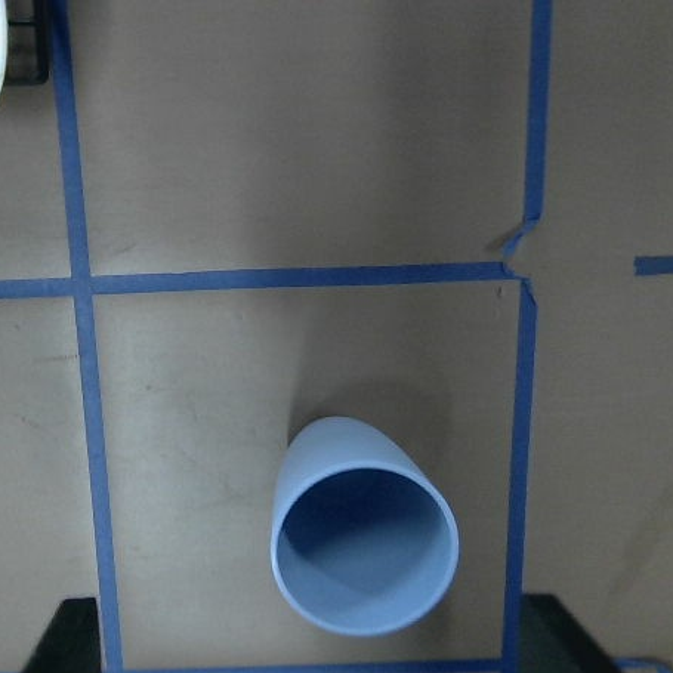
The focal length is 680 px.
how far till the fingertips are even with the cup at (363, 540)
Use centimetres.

19.4 cm

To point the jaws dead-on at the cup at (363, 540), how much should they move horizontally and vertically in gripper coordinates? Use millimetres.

right: 43 mm, then down: 60 mm

